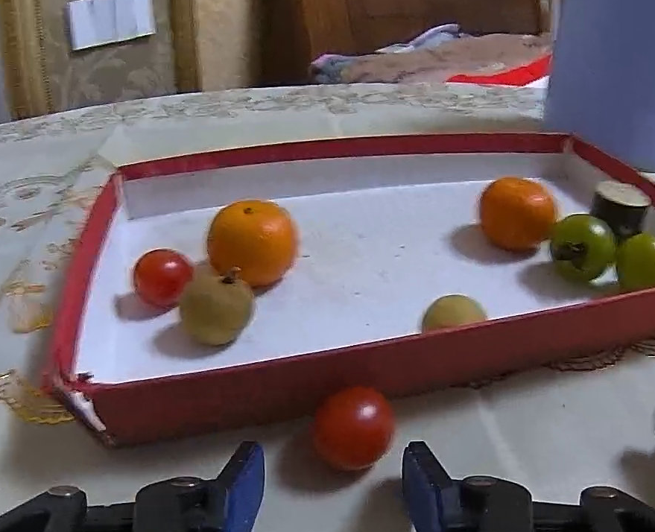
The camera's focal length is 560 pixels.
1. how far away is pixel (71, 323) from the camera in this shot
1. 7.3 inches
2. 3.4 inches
1. 7.3 inches
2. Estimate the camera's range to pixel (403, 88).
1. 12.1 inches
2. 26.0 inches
2. 26.0 inches
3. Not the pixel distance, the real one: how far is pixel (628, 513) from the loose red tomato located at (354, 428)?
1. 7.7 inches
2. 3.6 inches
2. 3.6 inches
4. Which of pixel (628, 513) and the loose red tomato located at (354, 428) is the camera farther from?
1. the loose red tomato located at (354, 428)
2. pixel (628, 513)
1. the loose red tomato located at (354, 428)
